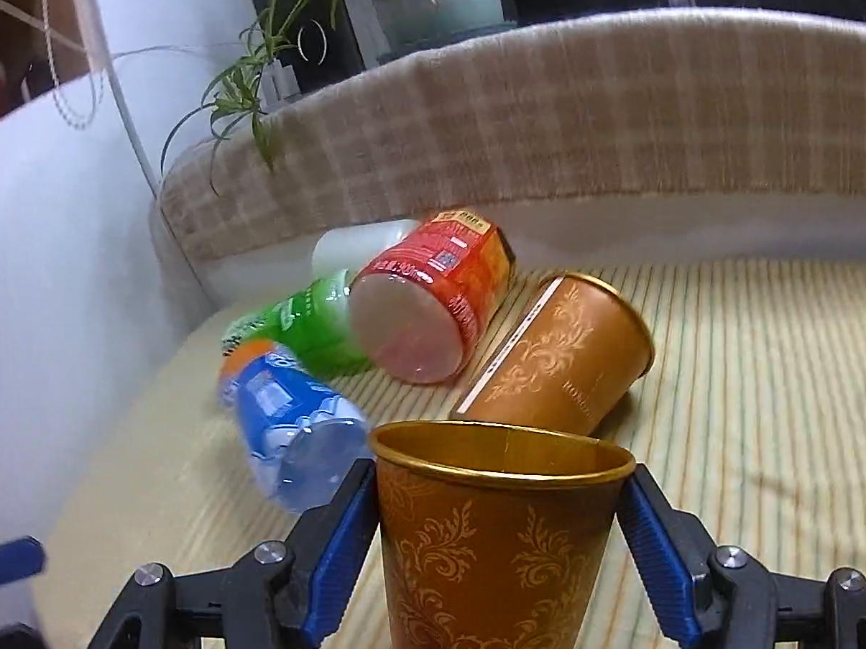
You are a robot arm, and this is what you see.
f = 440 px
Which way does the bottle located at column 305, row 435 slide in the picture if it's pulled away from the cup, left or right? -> left
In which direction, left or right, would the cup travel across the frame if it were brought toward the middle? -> left
